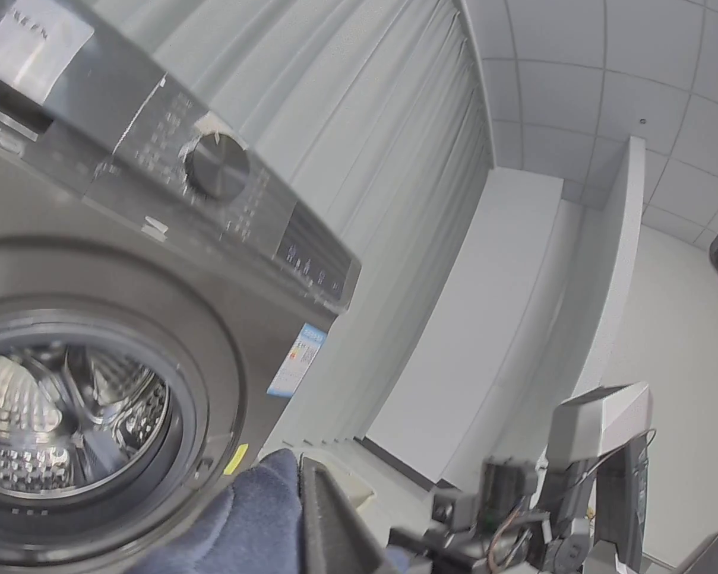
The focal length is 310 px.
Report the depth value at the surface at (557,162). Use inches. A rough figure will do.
Close to 103 in.
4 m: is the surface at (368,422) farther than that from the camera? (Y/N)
N.
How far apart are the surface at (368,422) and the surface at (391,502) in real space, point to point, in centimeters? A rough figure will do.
Best guess: 75 cm.
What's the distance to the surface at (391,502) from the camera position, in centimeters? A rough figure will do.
The surface at (391,502) sits about 171 cm away.
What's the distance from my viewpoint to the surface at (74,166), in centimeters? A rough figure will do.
Somewhere near 15 cm.
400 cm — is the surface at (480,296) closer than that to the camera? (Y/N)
Y.
